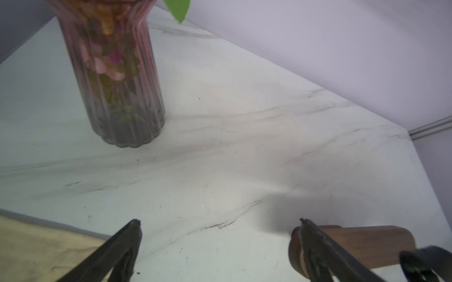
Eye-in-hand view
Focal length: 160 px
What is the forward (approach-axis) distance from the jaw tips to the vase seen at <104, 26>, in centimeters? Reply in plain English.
Counting only the direction the gripper points, the vase seen at <104, 26> is ahead of the jaw tips by 6.8cm.
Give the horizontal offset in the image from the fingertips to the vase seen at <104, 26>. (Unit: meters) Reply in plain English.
The horizontal offset in the image from the tool tip to the vase seen at <104, 26> is 0.081m left.
